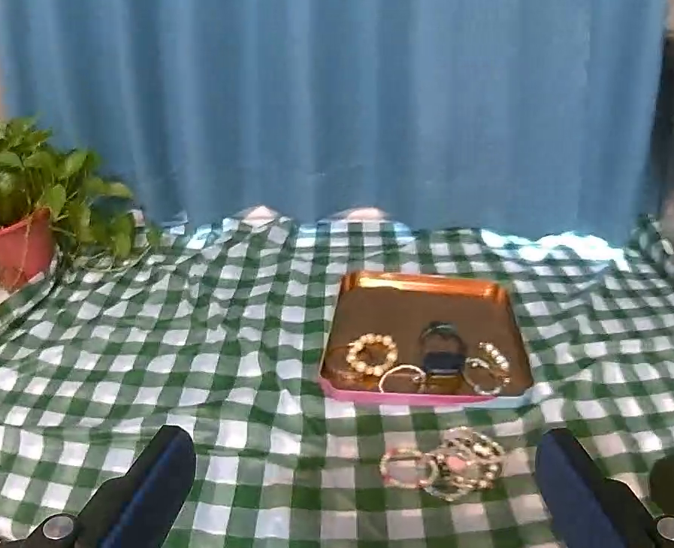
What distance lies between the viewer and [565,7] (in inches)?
23.03

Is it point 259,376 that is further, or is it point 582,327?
point 582,327

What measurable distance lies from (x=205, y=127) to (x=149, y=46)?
184 millimetres

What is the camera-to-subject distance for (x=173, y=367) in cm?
54.5

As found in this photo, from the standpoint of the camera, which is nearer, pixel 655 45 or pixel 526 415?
pixel 526 415

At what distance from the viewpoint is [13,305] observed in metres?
0.618

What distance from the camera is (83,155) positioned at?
0.638 m

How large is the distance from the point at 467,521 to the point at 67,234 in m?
0.728

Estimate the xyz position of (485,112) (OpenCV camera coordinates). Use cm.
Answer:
(23.9, -26.8, 70.0)

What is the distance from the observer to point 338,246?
2.658 ft

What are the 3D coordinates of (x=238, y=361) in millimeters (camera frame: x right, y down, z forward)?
(-121, 107, 553)

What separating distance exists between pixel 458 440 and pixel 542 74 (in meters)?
0.580

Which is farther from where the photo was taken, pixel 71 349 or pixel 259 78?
pixel 259 78

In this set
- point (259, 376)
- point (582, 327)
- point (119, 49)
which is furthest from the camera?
point (119, 49)

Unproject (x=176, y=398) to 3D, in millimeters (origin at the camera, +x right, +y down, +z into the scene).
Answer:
(-187, 142, 500)

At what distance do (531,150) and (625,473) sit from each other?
0.542 metres

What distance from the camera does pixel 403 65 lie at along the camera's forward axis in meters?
0.696

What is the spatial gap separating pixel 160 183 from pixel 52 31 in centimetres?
37.8

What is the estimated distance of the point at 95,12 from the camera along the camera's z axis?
2.149 feet

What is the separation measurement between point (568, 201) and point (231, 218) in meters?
0.633

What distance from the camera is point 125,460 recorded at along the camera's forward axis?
0.423 metres

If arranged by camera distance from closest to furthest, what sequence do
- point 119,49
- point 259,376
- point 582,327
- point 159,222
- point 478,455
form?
point 478,455 → point 259,376 → point 582,327 → point 119,49 → point 159,222

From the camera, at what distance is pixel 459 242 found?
80.4cm
